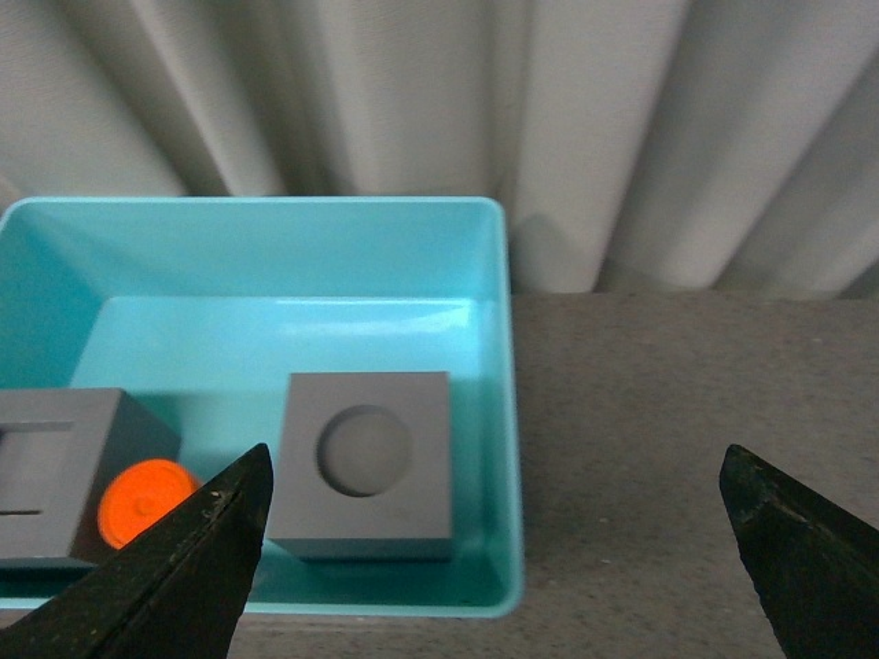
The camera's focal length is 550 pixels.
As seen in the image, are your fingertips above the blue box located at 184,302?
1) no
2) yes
1

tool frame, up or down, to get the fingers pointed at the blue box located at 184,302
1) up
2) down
2

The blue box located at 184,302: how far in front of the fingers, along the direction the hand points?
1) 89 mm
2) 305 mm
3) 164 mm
2

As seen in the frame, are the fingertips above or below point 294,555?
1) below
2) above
2

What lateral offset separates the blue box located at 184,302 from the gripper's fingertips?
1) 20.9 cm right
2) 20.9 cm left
2

